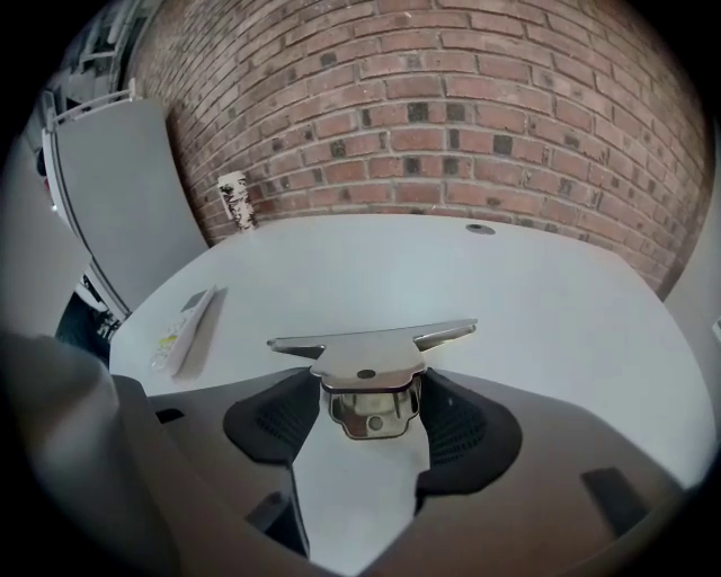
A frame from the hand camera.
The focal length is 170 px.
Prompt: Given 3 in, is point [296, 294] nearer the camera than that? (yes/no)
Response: No

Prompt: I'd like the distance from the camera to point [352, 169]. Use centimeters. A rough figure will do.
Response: Roughly 36 cm.

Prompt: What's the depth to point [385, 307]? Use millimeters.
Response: That's 166 mm.

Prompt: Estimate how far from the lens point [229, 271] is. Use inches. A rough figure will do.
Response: Roughly 11 in from the viewpoint.

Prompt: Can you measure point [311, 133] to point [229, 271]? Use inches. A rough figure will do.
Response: Best guess: 15 in.

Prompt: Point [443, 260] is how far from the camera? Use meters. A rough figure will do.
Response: About 0.22 m.

